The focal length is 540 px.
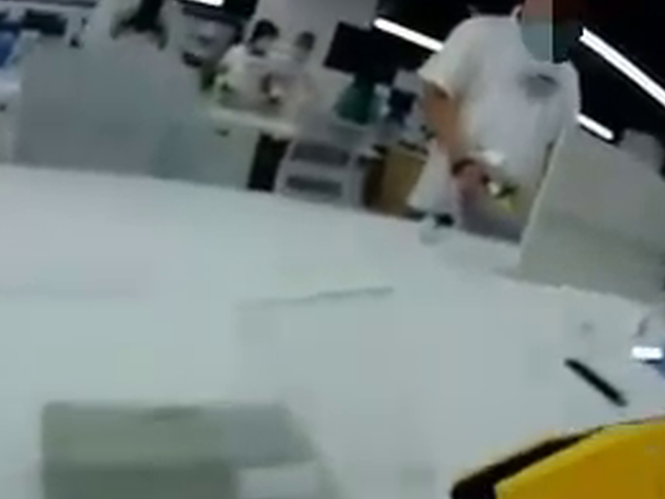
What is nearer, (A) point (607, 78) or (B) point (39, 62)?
(B) point (39, 62)

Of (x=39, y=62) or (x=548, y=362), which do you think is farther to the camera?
(x=39, y=62)

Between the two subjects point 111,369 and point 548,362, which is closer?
point 111,369

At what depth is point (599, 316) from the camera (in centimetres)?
109.2

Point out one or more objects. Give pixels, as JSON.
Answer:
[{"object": "clear divider", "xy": [318, 423]}]

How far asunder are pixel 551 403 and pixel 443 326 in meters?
0.192

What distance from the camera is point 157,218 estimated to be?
0.850 m

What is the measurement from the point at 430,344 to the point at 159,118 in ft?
2.949

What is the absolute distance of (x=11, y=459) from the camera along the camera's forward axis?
0.284m

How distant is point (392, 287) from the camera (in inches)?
32.81

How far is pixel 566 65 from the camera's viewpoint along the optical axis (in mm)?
1476

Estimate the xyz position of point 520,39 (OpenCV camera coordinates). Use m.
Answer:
(0.536, -0.639, 1.455)

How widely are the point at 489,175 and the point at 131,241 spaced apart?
1.042 m

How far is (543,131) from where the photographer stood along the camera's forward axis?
4.908 ft

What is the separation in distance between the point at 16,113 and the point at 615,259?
1.464 metres

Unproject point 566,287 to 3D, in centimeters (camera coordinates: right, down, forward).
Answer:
(57.0, 7.5, 124.4)

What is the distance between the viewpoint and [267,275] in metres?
0.730

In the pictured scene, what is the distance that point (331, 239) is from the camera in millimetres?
1001
